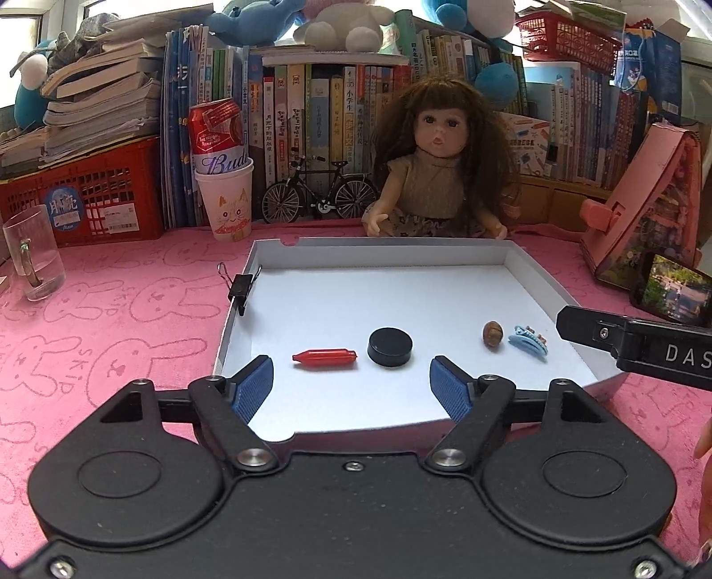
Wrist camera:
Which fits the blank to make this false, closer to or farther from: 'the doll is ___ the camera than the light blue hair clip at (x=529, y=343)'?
closer to
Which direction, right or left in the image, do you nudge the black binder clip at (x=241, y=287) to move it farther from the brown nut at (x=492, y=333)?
left
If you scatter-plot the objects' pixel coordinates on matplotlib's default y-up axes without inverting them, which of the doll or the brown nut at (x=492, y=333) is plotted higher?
the brown nut
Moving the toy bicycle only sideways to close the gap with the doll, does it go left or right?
right
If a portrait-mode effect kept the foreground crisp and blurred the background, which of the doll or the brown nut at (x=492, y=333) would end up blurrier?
the doll
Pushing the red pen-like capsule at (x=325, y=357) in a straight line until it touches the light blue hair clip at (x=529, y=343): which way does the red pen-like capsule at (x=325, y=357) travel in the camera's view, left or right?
right
